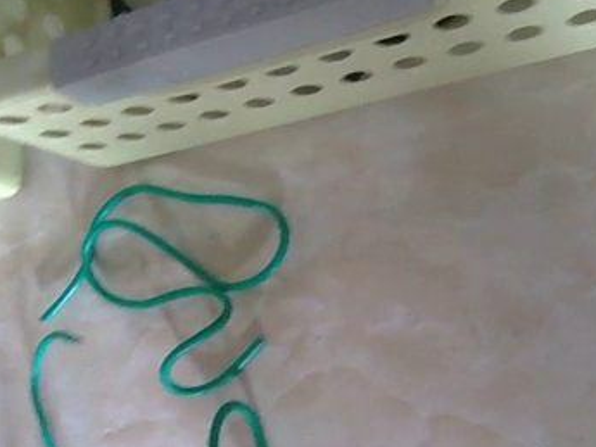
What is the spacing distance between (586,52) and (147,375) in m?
0.163

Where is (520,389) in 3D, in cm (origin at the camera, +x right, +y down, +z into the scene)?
(5.8, 4.3, 17.0)

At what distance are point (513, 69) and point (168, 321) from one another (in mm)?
130

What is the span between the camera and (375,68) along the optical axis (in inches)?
6.99

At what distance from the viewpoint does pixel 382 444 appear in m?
0.183

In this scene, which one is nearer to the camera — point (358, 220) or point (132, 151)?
point (358, 220)

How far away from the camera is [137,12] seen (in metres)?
0.137

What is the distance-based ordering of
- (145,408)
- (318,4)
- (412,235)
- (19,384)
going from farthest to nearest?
(19,384), (145,408), (412,235), (318,4)

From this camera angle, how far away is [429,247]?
0.189 m

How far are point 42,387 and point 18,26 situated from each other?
0.391 feet

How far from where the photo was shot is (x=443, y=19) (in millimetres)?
159

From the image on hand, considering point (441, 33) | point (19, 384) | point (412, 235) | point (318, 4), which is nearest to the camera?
point (318, 4)

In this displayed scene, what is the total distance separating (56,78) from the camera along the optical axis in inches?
5.71

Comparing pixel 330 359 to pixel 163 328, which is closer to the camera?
pixel 330 359

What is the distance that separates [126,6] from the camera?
24.2 cm

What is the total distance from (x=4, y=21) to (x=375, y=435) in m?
0.167

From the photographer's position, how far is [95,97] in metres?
0.150

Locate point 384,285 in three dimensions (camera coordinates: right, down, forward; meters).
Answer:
(0.025, 0.018, 0.192)

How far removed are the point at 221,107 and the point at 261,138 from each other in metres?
0.027

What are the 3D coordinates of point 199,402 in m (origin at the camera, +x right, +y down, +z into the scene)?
(-0.030, 0.056, 0.210)

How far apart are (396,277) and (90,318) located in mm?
109

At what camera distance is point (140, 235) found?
22.4 cm
